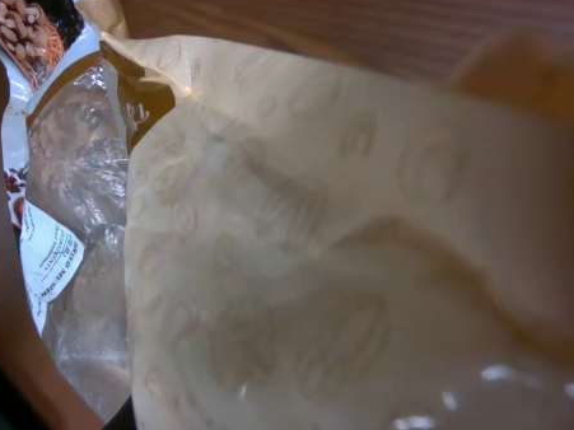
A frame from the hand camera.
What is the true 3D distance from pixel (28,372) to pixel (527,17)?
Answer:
43.8 centimetres
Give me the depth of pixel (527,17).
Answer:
20.8 centimetres
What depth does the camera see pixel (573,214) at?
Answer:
19.7 centimetres
